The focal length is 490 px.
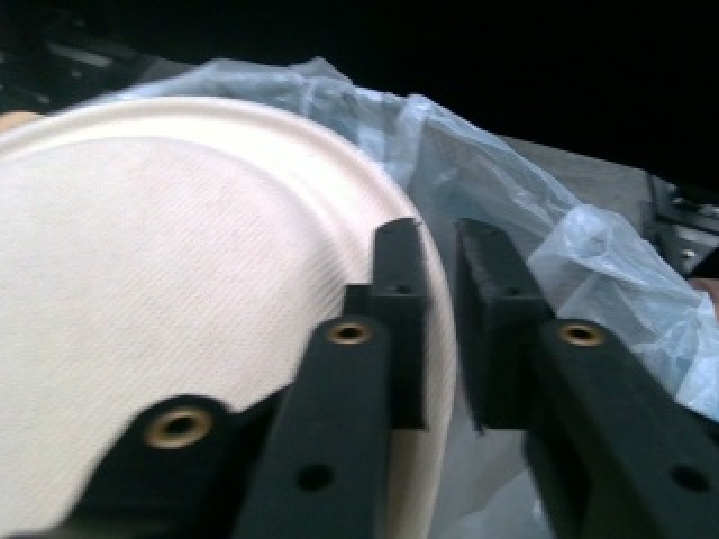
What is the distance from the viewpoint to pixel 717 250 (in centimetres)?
143.2

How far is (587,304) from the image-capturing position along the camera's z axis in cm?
17.5

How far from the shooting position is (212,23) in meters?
1.316

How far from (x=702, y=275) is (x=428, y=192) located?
64.82 inches

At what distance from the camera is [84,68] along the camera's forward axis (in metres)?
1.650

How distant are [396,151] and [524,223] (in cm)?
6.6

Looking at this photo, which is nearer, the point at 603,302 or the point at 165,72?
the point at 603,302

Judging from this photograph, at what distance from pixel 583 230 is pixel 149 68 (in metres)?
1.828

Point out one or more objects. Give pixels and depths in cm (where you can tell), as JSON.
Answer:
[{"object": "bag", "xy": [589, 270], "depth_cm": 17.2}, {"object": "plate", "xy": [140, 304]}]

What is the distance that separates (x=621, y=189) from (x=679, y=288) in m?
1.732

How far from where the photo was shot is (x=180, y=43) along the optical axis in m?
1.427

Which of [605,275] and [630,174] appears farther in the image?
[630,174]

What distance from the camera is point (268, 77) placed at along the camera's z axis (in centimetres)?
21.1

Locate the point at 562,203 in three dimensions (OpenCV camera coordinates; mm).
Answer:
(81, -26, 187)

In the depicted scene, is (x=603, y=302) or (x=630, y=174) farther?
(x=630, y=174)

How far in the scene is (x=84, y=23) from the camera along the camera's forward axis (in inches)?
66.49

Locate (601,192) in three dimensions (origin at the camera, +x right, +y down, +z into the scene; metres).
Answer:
(0.849, -0.272, 1.639)

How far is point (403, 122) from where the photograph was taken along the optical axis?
21.4cm
